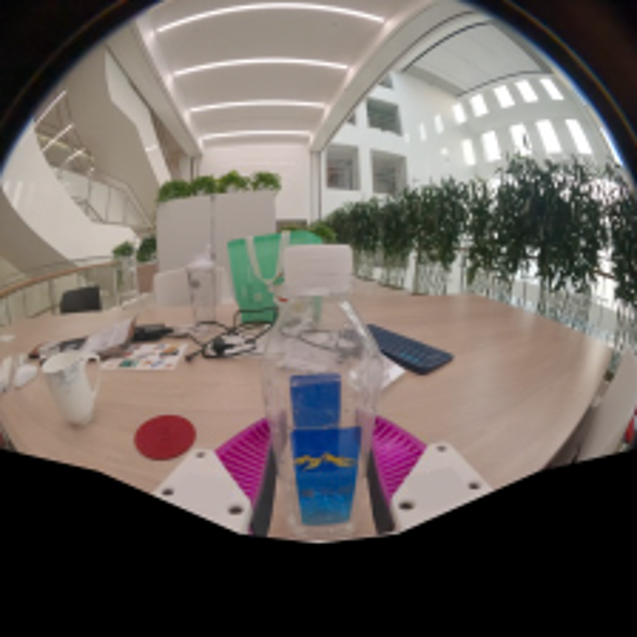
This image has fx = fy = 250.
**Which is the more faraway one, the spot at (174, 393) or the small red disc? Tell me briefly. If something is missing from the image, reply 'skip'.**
The spot at (174, 393) lies farther out.

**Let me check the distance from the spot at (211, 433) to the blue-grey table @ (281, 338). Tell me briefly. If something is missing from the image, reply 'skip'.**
skip

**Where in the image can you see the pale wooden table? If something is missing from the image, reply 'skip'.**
(484, 385)

